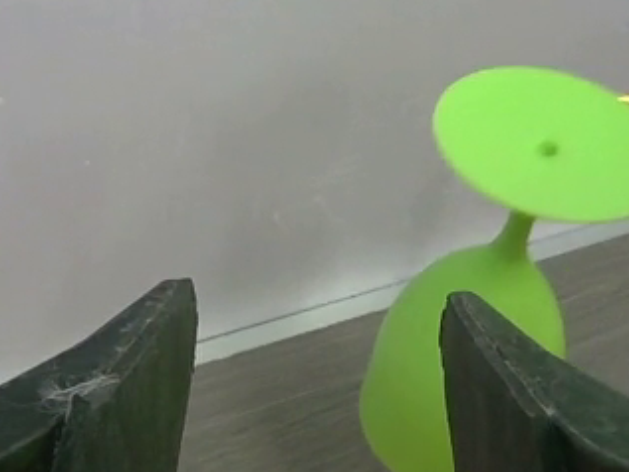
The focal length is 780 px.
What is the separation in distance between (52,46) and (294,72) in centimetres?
12.0

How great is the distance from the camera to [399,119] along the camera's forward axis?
17.64 inches

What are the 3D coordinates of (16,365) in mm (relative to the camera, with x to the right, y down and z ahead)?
(-169, 73, 444)

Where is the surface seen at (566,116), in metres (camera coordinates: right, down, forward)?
(0.082, -0.039, 0.250)

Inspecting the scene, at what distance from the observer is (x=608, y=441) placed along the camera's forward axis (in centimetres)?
7.6

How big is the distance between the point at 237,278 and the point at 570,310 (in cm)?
23.1

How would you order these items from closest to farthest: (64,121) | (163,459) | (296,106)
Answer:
(163,459) → (64,121) → (296,106)

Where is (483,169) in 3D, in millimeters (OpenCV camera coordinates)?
(50, -20, 228)

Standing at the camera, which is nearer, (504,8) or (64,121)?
(64,121)

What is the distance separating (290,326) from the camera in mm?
505

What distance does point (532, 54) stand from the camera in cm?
45.9

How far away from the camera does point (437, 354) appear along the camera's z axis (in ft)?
0.954

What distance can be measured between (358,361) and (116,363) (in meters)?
0.391

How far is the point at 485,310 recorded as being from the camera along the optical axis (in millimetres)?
127

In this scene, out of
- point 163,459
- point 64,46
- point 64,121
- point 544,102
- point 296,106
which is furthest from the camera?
point 296,106

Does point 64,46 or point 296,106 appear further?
point 296,106

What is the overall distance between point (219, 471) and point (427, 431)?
0.160m

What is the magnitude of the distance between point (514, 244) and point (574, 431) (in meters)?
0.202

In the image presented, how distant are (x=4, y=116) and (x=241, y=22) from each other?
0.371 feet

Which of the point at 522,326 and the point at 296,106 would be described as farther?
the point at 296,106

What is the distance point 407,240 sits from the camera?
0.529 metres

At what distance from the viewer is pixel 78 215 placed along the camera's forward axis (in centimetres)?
39.2

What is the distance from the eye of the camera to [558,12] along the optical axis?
445mm
